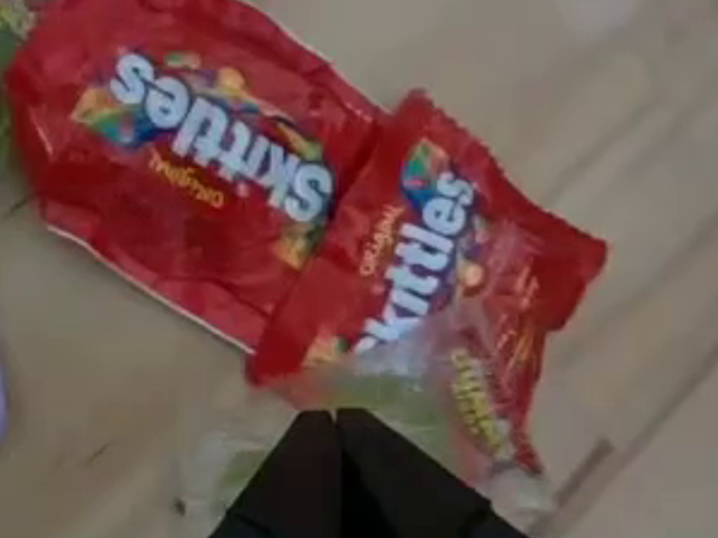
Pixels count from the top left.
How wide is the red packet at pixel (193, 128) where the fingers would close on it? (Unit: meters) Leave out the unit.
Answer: 0.076
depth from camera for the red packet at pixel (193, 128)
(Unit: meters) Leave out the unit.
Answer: 0.172
